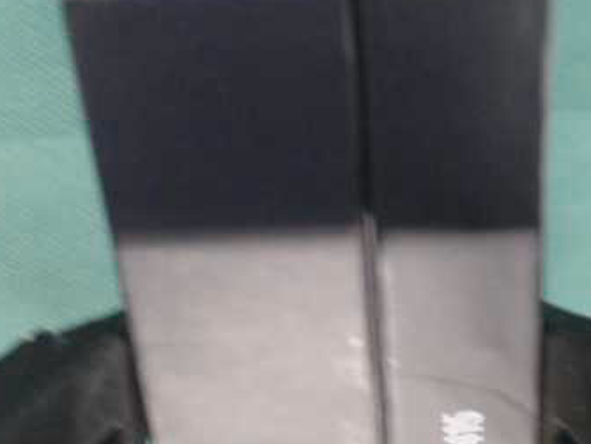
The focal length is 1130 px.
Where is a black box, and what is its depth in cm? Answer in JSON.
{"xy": [312, 41], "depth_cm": 10.7}
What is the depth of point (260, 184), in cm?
11.6
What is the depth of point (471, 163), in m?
0.117
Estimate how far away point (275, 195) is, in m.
0.117
